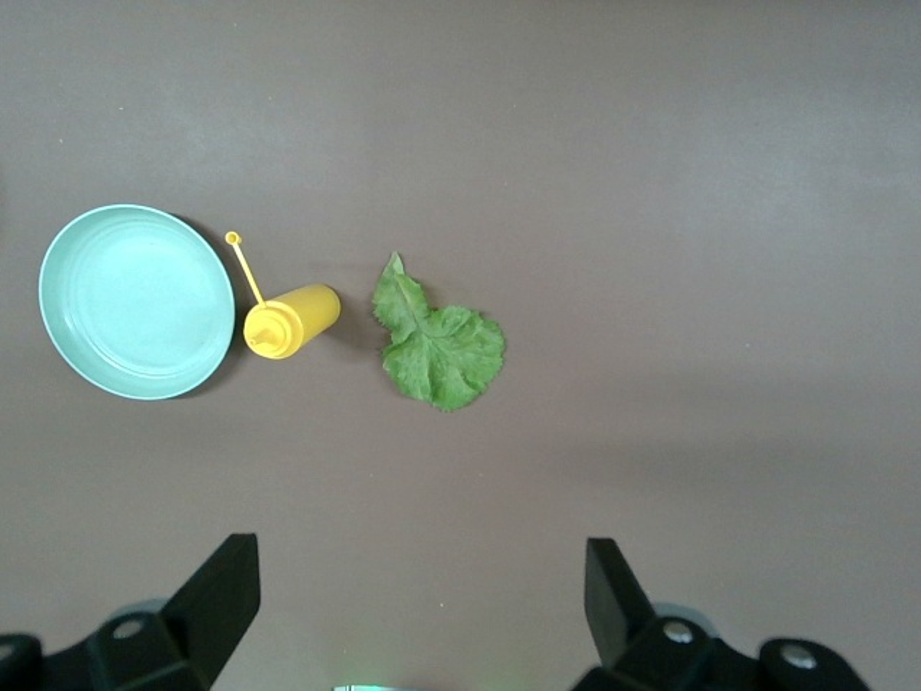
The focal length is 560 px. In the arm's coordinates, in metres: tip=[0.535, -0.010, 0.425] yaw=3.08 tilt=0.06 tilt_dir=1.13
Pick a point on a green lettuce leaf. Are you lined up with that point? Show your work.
Green lettuce leaf: at (442, 356)
Spot straight below the gripper: (459, 336)
Error right in the image ≈ -0.018 m
Error up in the image ≈ -0.021 m
Image right, in the arm's axes = (cos(yaw), sin(yaw)) = (cos(3.08), sin(3.08)) = (-0.998, 0.062)
Image up, in the arm's axes = (-sin(yaw), cos(yaw)) = (-0.062, -0.998)
Move = error right · image right + error up · image up = -0.018 · (-0.998, 0.062) + (-0.021) · (-0.062, -0.998) = (0.019, 0.020) m
New position = tip + move = (0.535, -0.010) + (0.019, 0.020) = (0.554, 0.010) m
Distance to move = √(0.019² + 0.020²) = 0.028 m
Lined up (within 0.02 m)? 0.028 ≥ 0.02, so no
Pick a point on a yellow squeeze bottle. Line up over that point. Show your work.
Yellow squeeze bottle: at (279, 324)
Spot straight below the gripper: (459, 336)
Error right in the image ≈ -0.135 m
Error up in the image ≈ 0.032 m
Image right, in the arm's axes = (cos(yaw), sin(yaw)) = (cos(3.08), sin(3.08)) = (-0.998, 0.062)
Image up, in the arm's axes = (-sin(yaw), cos(yaw)) = (-0.062, -0.998)
Move = error right · image right + error up · image up = -0.135 · (-0.998, 0.062) + 0.032 · (-0.062, -0.998) = (0.133, -0.040) m
New position = tip + move = (0.535, -0.010) + (0.133, -0.040) = (0.668, -0.050) m
Distance to move = √(0.133² + (-0.040)²) = 0.139 m
Already lined up (within 0.02 m)? 0.139 ≥ 0.02, so no
